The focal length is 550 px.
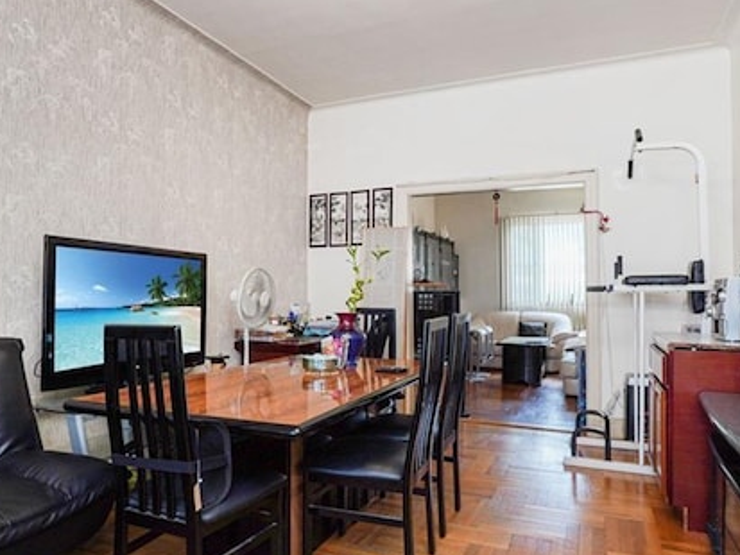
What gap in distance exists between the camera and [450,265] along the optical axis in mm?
7766

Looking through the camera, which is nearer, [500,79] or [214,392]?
[214,392]

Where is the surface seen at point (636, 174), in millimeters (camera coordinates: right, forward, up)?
(1959, 4134, 761)

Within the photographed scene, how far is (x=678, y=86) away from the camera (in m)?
4.05

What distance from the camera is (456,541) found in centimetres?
240

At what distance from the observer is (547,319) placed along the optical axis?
7273mm

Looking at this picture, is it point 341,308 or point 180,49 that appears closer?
point 180,49

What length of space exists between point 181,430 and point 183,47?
9.24ft

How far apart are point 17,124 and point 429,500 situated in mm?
2471

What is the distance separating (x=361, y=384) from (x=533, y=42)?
2819 mm

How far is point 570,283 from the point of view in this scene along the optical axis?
793 centimetres

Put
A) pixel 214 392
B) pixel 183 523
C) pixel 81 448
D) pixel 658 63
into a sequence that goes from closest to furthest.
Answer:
pixel 183 523 → pixel 214 392 → pixel 81 448 → pixel 658 63

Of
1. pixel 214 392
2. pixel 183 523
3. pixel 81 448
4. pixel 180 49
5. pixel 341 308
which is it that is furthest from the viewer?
pixel 341 308

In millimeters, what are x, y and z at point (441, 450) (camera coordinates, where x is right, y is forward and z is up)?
(310, 2437, -762)

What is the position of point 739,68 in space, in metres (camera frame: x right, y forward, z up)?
(2.40, 3.68, 1.36)

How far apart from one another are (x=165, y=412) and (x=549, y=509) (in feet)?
6.63

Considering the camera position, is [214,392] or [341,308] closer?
[214,392]

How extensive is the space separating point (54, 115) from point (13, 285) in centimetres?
86

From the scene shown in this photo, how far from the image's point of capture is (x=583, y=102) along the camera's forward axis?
14.0 ft

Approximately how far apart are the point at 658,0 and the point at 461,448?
3.07 metres

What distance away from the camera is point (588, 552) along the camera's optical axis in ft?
7.63

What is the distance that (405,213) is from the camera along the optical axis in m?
4.81

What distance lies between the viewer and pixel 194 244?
3.61m
